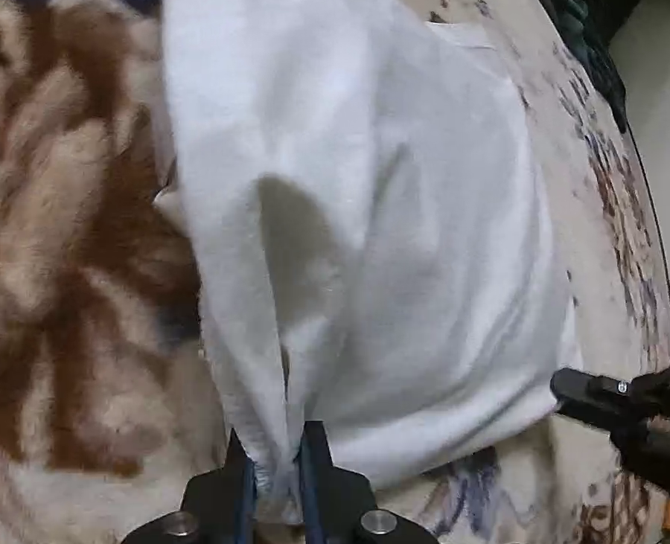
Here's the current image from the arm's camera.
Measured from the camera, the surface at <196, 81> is 108 mm away.
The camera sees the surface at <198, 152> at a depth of 102 mm.
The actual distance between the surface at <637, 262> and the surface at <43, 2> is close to 658 mm.
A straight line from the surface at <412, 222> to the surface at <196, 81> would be 80 mm long.
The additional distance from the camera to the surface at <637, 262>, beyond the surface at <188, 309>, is 405 mm.
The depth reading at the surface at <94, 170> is 109 mm.
